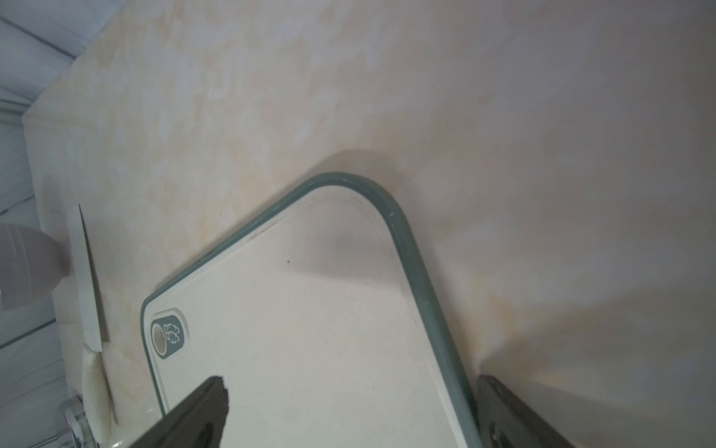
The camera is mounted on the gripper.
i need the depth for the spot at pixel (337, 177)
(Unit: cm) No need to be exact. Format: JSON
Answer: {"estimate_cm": 11}
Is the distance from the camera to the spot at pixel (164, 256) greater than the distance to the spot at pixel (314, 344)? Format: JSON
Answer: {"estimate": true}
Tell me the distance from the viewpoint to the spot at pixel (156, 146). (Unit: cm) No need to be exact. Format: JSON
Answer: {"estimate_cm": 21}
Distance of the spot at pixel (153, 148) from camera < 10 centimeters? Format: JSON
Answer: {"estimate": false}
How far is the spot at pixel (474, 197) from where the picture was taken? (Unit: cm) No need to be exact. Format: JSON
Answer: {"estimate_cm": 10}
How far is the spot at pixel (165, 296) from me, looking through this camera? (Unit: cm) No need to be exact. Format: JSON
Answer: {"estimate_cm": 20}
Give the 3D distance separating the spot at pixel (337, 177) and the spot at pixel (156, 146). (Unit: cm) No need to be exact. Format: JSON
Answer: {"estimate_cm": 19}
